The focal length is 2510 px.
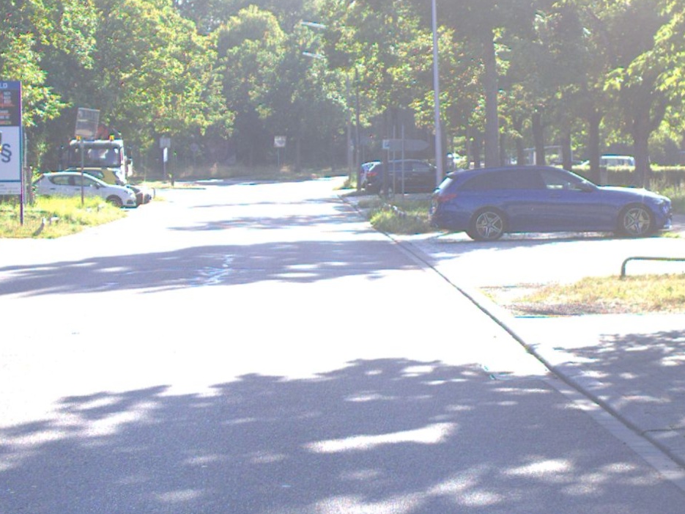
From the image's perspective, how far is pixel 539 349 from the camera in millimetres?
21619

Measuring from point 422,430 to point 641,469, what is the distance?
2219 millimetres

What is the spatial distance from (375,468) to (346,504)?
1453 millimetres

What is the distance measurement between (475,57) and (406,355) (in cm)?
5303

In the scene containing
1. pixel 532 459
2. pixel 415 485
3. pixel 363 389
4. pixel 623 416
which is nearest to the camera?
pixel 415 485

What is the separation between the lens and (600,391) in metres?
17.5

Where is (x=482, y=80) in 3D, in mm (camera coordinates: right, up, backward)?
(4037, 5068, -72398)

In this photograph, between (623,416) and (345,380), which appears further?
(345,380)

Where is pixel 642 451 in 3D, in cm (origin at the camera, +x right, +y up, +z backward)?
(162, -104, -1363)

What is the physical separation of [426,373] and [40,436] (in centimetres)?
525

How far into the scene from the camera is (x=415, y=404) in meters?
16.4

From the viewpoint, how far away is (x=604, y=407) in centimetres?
1629

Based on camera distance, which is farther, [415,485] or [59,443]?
[59,443]

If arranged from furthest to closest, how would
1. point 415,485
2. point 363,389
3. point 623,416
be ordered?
1. point 363,389
2. point 623,416
3. point 415,485

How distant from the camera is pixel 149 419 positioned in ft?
49.9

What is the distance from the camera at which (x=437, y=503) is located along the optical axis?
11441 mm

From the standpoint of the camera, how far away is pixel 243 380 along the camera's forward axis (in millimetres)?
18007

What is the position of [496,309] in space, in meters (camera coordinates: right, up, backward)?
(1.65, -0.55, -26.95)

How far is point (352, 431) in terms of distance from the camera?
14.4 meters

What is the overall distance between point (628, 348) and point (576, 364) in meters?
1.72

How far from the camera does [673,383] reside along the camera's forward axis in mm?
17794

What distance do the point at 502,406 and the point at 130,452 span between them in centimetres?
349
